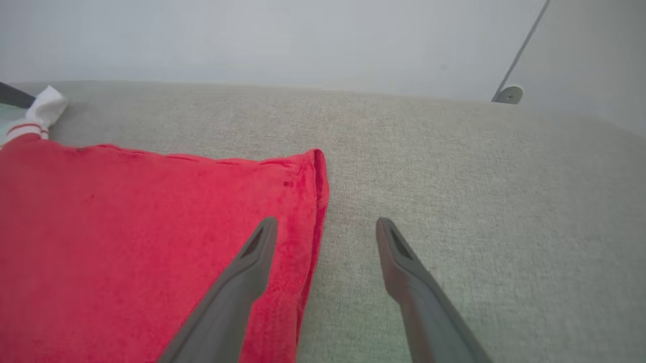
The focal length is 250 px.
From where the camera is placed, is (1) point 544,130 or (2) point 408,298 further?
(1) point 544,130

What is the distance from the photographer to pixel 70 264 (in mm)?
158

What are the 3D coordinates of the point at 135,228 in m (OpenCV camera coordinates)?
(-0.129, 0.033, 0.172)

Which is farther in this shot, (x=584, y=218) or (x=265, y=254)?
(x=584, y=218)

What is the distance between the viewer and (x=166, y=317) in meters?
0.138

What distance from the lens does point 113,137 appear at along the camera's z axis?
0.791 ft

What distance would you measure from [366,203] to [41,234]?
237mm

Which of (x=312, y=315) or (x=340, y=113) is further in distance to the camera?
(x=340, y=113)

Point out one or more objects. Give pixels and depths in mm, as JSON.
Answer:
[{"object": "pale wall", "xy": [302, 41], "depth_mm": 403}]

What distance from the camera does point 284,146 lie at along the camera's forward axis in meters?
0.223

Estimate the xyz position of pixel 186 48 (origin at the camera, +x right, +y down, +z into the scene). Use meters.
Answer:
(-0.238, -0.235, 0.437)

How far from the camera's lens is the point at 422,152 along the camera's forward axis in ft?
0.714

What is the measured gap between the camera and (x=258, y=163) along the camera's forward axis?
201 mm

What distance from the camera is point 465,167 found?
20.7 centimetres

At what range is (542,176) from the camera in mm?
203

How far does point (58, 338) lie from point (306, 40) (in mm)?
433

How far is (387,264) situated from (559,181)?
207mm

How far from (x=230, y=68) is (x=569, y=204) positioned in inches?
19.83
